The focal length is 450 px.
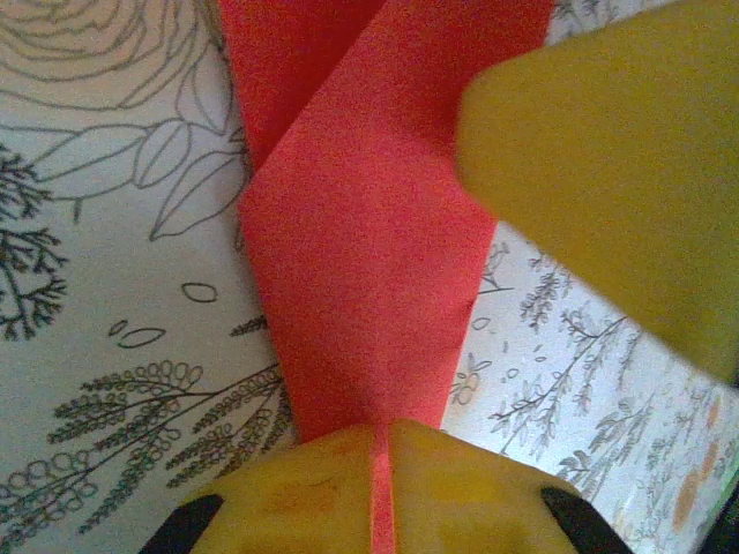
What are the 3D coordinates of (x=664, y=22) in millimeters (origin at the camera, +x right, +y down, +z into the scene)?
(25, -22, 38)

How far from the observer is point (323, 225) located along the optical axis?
7.7 cm

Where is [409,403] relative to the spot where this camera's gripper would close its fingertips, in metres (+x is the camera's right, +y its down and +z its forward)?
(0.006, -0.007, 0.005)

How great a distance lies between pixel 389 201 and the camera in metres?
0.08

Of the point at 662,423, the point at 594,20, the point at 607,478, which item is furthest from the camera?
the point at 662,423

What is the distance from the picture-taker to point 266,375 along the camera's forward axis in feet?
0.26

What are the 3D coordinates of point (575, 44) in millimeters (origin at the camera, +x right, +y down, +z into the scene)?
(21, -24, 45)

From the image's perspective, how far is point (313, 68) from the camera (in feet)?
0.23

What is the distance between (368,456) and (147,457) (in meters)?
0.04

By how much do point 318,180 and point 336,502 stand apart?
0.162 ft

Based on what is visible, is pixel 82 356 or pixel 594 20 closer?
pixel 82 356

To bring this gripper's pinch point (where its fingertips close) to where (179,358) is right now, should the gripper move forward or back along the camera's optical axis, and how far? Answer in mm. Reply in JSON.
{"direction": "back", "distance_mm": 25}

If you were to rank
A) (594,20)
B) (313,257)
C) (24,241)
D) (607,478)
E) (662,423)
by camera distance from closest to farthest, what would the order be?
(24,241), (313,257), (594,20), (607,478), (662,423)

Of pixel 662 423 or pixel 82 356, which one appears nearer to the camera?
pixel 82 356

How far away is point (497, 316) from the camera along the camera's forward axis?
11.8 cm

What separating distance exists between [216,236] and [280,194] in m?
0.01

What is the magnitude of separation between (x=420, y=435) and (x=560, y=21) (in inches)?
4.25

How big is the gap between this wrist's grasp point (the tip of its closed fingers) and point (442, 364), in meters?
0.02

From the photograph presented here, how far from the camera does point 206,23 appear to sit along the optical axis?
0.207ft

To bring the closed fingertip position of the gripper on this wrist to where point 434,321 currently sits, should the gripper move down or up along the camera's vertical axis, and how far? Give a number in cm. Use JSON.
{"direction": "up", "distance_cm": 2.5}

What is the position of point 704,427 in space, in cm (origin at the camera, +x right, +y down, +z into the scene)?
(20.1, 9.1, 27.0)

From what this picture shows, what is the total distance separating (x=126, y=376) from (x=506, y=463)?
59 millimetres

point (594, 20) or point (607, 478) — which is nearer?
point (594, 20)

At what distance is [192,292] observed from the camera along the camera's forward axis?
68mm

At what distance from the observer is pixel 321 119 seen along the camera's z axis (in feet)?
0.24

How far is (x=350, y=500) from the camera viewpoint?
0.204 feet
